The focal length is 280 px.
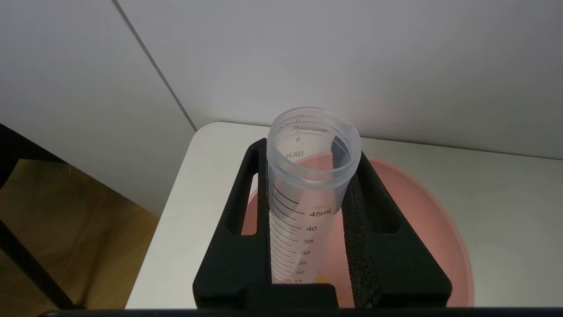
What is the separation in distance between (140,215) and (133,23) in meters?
1.033

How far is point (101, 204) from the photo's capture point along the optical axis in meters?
1.151

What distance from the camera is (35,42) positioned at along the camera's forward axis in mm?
270

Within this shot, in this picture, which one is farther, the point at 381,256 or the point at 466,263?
the point at 466,263

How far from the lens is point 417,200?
20.0cm

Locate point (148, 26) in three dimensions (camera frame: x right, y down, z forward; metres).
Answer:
(-0.104, -0.103, 0.225)

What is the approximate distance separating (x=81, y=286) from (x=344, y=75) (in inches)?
47.51

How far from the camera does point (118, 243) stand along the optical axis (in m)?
1.062

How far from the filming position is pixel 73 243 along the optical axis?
108.7 centimetres

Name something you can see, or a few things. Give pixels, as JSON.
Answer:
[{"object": "clear graduated tube", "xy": [308, 193]}]

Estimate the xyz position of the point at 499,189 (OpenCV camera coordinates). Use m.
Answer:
(0.209, 0.031, 0.266)

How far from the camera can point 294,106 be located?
0.283 meters

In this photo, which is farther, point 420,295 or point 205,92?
point 205,92

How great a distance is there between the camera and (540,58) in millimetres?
186

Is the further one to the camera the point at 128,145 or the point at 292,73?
the point at 128,145

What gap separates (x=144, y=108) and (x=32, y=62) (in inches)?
4.62

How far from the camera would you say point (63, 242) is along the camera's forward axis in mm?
1093

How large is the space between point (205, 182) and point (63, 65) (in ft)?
0.631
